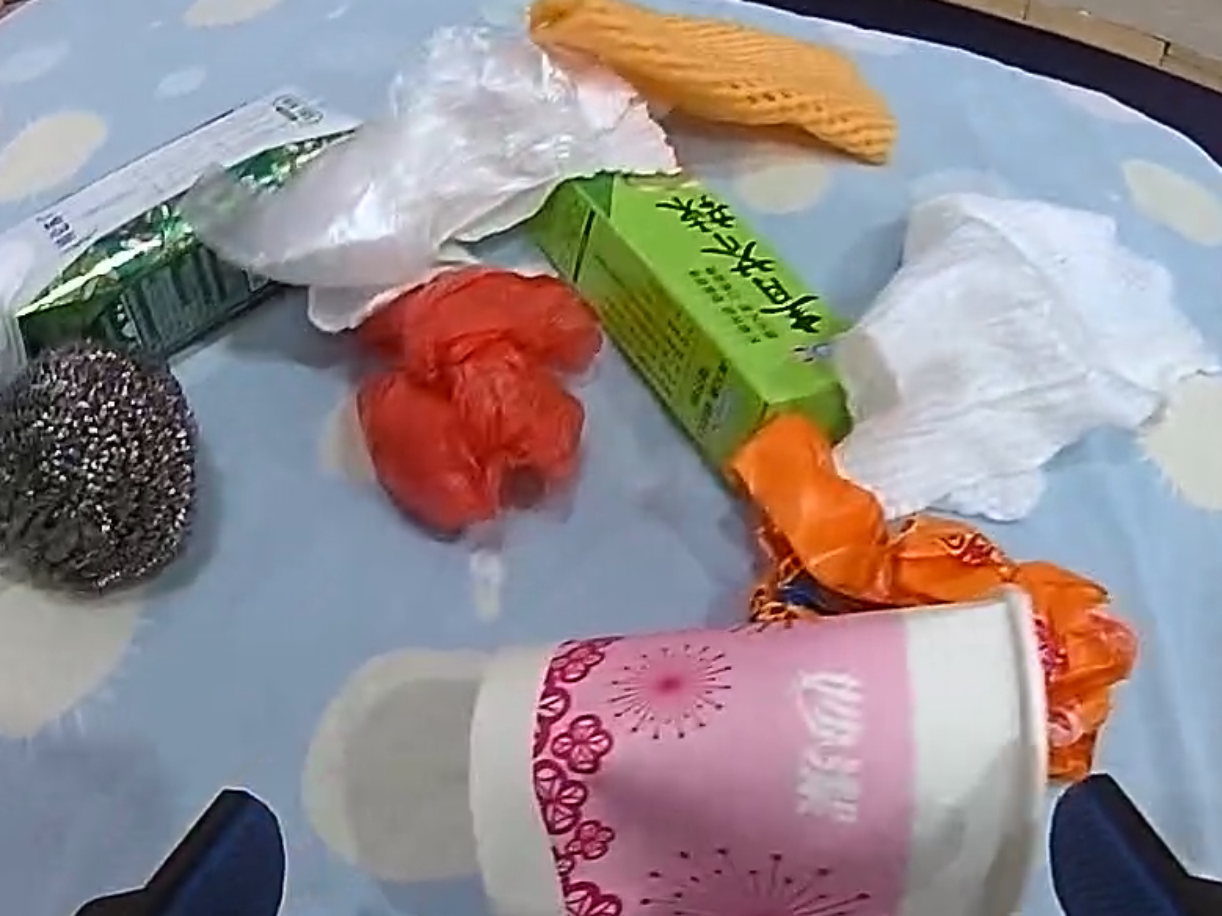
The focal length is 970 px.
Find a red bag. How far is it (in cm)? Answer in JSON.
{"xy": [468, 414], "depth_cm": 21.0}
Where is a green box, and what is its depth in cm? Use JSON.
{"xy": [730, 336], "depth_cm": 22.4}
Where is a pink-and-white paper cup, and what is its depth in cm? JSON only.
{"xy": [808, 796], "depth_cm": 12.8}
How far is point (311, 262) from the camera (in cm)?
22.1
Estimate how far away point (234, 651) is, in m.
0.201
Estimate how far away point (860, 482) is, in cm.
22.1
